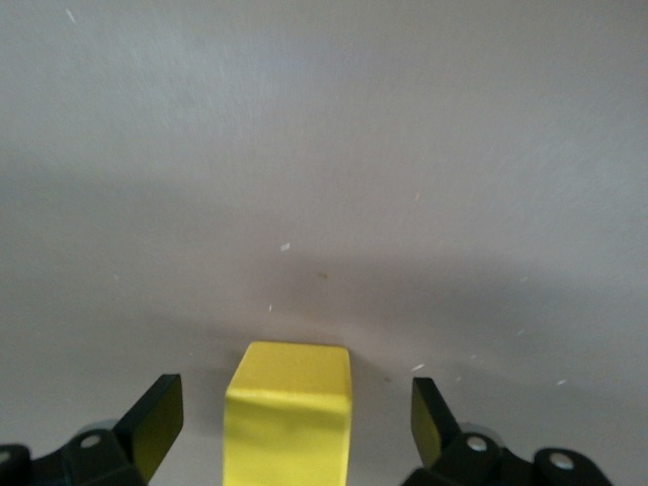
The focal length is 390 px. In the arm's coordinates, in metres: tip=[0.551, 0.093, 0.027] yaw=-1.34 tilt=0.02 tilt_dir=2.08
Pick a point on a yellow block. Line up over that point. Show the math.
Yellow block: pixel (289, 400)
Where the gripper would land: (300, 387)
Error right in the picture ~ -0.002 m
Error up in the picture ~ 0.004 m
Picture right, in the arm's axes = (cos(yaw), sin(yaw)) = (cos(-1.34), sin(-1.34)) = (0.229, -0.973)
Picture up, in the arm's axes = (-sin(yaw), cos(yaw)) = (0.973, 0.229)
Move = error right * picture right + error up * picture up = -0.002 * (0.229, -0.973) + 0.004 * (0.973, 0.229) = (0.003, 0.003) m
Goal = tip + move = (0.551, 0.093) + (0.003, 0.003) = (0.554, 0.096) m
Length of the move = sqrt(0.003**2 + 0.003**2) = 0.004 m
Lined up to begin with (within 0.02 m)? 0.004 < 0.02, so yes
